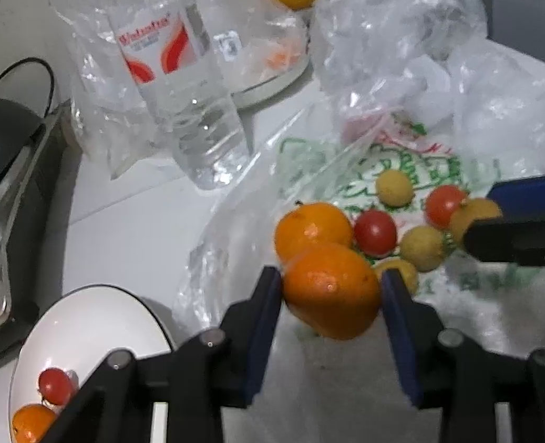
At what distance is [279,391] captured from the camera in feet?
0.49

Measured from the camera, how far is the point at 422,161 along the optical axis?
0.22m

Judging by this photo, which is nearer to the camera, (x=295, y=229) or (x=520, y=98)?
(x=295, y=229)

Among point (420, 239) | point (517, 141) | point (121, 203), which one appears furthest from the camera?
point (121, 203)

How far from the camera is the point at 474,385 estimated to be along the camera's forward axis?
0.05m

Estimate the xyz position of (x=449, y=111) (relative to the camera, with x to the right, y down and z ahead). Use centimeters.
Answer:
(12.9, -8.1, 20.1)

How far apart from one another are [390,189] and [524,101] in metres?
0.15

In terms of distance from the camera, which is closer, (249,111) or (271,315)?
(271,315)

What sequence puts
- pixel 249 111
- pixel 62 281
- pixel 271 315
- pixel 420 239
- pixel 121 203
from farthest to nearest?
pixel 249 111 > pixel 121 203 > pixel 62 281 > pixel 420 239 > pixel 271 315

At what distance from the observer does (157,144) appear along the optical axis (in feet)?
1.18

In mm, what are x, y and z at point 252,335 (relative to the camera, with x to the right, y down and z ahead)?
(-6, 32, 86)

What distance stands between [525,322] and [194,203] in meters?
0.26

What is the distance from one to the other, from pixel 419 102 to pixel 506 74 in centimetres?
9.9

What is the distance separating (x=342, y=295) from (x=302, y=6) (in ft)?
1.57

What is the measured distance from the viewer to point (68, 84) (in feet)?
1.52

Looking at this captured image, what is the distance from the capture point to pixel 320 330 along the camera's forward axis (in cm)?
11.7

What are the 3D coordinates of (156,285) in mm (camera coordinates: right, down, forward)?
(-88, 48, 229)

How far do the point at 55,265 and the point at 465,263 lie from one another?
1.216 ft

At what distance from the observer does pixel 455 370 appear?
2.40 inches

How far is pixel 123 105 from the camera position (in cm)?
27.3

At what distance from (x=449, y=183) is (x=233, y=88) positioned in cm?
23.1

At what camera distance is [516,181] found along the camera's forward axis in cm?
10.9

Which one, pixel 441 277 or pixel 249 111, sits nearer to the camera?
pixel 441 277
